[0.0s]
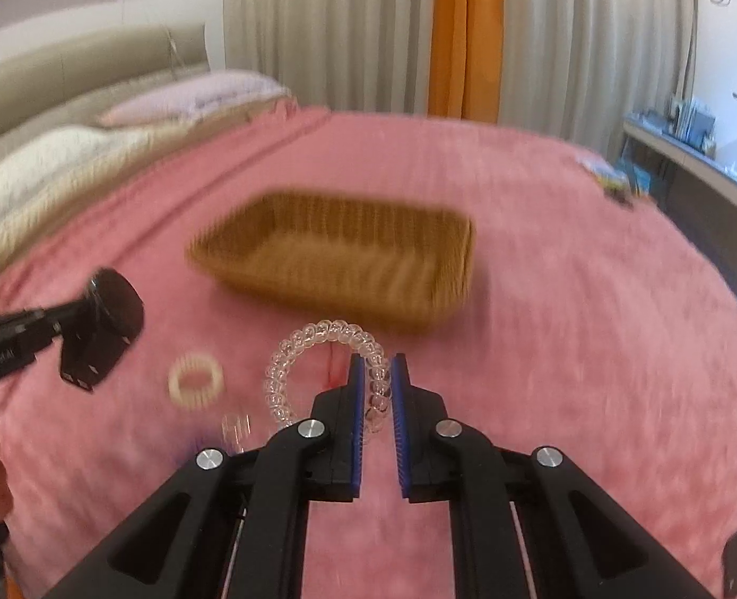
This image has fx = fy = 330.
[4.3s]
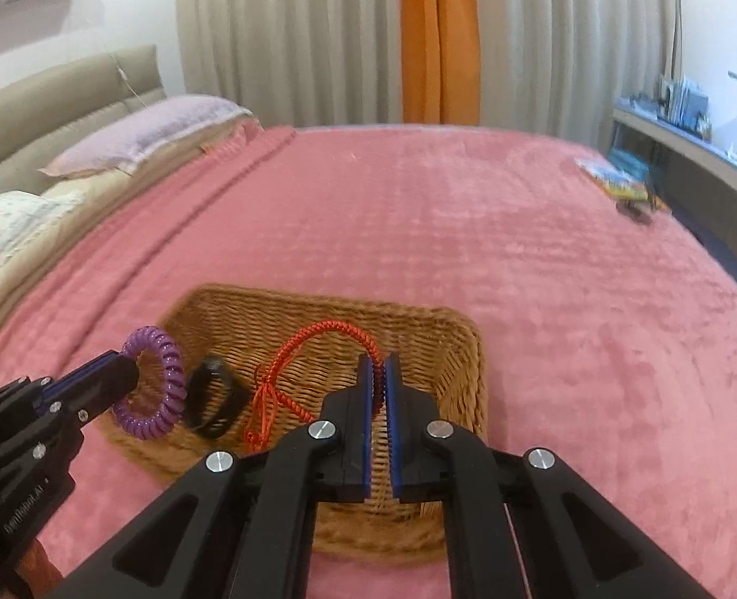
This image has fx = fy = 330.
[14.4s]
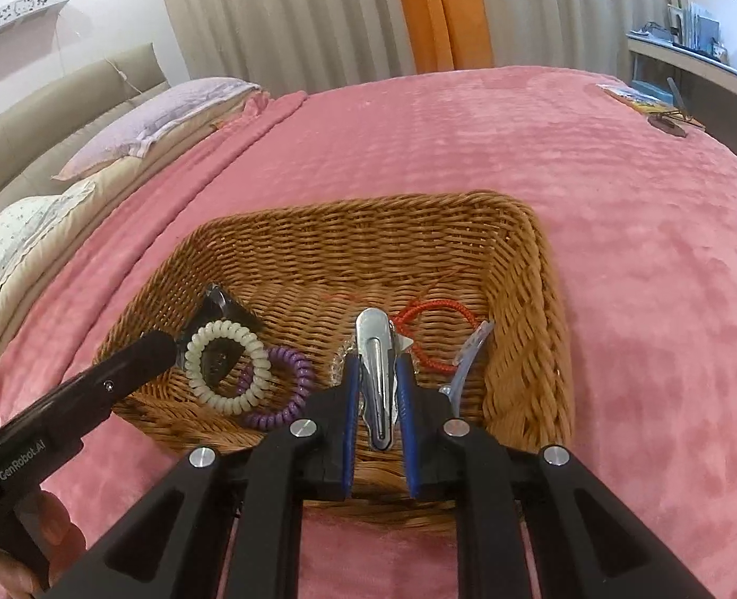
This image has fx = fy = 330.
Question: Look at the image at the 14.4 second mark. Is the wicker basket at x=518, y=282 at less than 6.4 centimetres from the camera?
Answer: No.

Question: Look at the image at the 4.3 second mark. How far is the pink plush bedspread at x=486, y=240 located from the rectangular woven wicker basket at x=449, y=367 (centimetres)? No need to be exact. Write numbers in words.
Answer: Twenty-six centimetres.

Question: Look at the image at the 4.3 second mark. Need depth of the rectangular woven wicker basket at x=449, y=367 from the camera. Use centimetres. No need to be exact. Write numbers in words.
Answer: Twenty-five centimetres.

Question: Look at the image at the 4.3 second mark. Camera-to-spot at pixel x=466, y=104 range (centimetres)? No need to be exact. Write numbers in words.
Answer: One hundred forty-eight centimetres.

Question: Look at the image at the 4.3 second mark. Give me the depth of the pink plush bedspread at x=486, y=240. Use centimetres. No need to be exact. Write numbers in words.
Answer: Forty-four centimetres.

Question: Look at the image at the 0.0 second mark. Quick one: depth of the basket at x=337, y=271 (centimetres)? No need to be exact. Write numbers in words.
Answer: Thirty-seven centimetres.

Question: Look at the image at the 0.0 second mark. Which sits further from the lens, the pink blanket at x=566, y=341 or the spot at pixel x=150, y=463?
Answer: The pink blanket at x=566, y=341.

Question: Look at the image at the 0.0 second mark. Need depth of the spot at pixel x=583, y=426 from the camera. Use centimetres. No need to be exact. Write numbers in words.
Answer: Twenty-one centimetres.

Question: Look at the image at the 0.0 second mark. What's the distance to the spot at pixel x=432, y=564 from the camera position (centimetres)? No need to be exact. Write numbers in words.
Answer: Fifteen centimetres.

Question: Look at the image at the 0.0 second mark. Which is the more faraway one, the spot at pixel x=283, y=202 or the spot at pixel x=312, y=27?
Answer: The spot at pixel x=312, y=27.

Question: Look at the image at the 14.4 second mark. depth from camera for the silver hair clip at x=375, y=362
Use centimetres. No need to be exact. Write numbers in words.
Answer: Twelve centimetres.

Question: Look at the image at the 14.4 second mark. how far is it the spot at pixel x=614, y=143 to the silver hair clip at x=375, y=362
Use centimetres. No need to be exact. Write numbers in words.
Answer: Forty-eight centimetres.

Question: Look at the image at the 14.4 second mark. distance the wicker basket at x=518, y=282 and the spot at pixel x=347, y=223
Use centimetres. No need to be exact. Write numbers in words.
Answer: Thirteen centimetres.

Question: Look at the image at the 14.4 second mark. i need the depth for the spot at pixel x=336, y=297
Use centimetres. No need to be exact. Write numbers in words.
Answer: Twenty-four centimetres.

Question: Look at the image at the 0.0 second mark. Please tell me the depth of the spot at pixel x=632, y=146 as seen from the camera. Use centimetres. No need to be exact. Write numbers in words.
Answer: One hundred thirty-eight centimetres.

